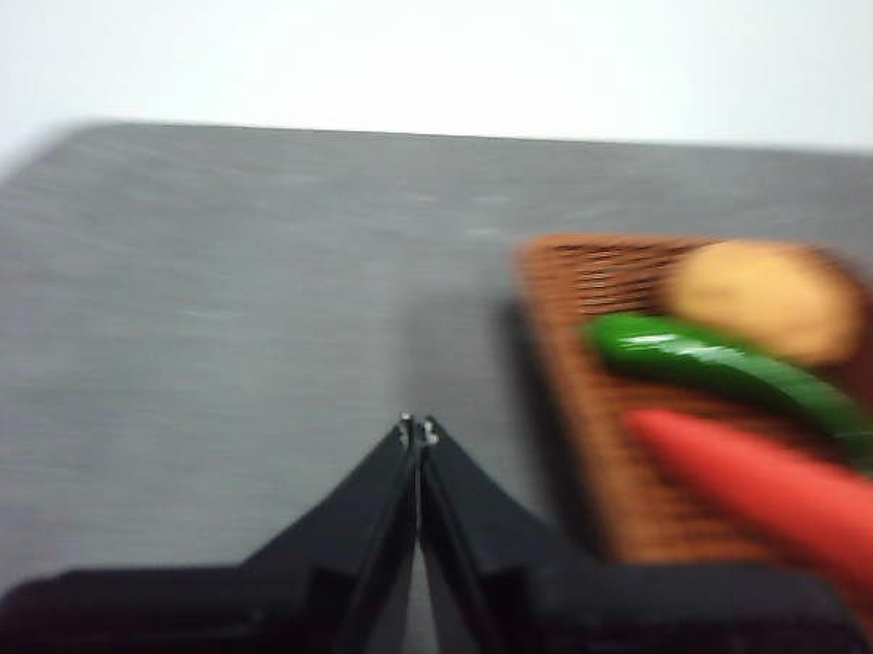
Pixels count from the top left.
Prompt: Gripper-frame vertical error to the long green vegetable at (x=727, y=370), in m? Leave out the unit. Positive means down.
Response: 0.074

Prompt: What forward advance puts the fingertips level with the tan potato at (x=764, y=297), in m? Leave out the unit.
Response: 0.198

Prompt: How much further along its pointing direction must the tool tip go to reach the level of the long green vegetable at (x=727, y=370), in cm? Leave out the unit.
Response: 18.2

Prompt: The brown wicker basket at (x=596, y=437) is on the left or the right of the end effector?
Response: right

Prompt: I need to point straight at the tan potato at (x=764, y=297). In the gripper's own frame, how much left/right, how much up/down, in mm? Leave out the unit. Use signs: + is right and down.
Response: 173, 41

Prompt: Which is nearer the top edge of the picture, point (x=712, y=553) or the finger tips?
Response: the finger tips

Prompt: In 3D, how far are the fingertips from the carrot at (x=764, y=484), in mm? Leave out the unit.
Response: 198

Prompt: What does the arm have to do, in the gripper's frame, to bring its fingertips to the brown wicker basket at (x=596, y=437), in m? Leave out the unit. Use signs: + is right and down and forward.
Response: 0.070, 0.069, 0.111

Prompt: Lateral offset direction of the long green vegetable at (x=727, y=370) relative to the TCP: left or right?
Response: right

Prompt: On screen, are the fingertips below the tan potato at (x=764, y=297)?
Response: yes

